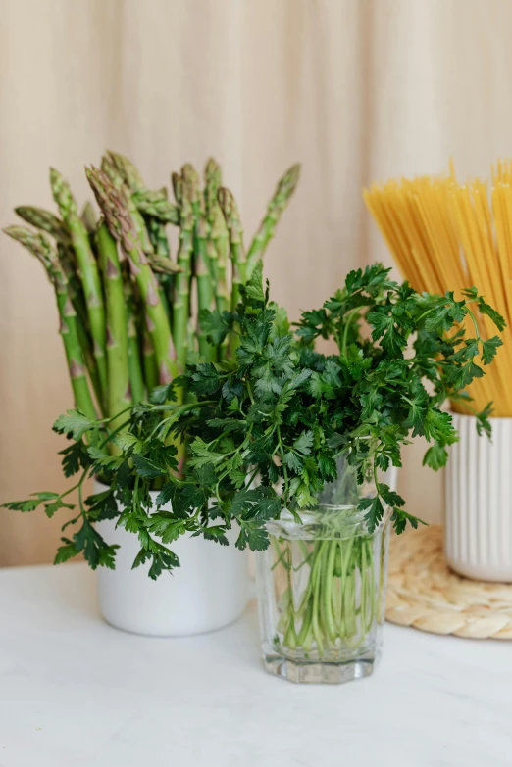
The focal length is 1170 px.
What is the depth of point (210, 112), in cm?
104.9
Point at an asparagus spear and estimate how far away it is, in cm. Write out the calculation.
Pixel: (85, 272)
Edges: (56, 170), (103, 406)
Size in the image = sqrt((103 - 56)^2 + (406 - 170)^2) = 241 px
True size: about 16.4 cm
Distance from the camera = focal length * true size / size in the image = 1170 * 16.4 / 241 = 79.6 cm
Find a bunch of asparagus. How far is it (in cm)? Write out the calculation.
Pixel: (143, 275)
Edges: (73, 390), (217, 164)
Size in the image = sqrt((217 - 73)^2 + (390 - 164)^2) = 268 px
True size: about 18.6 cm
Distance from the camera = focal length * true size / size in the image = 1170 * 18.6 / 268 = 81.2 cm
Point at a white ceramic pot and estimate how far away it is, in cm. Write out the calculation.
Pixel: (174, 592)
Edges: (99, 582), (246, 590)
Size in the image = sqrt((246 - 99)^2 + (590 - 582)^2) = 147 px
True size: about 9.8 cm
Distance from the camera = focal length * true size / size in the image = 1170 * 9.8 / 147 = 78.0 cm
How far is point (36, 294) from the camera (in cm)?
107.0
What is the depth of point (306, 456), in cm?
65.0
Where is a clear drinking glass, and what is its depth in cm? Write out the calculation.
Pixel: (323, 589)
Edges: (311, 681), (342, 463)
Size in the image = sqrt((342 - 311)^2 + (681 - 463)^2) = 220 px
True size: about 13.3 cm
Distance from the camera = focal length * true size / size in the image = 1170 * 13.3 / 220 = 70.7 cm
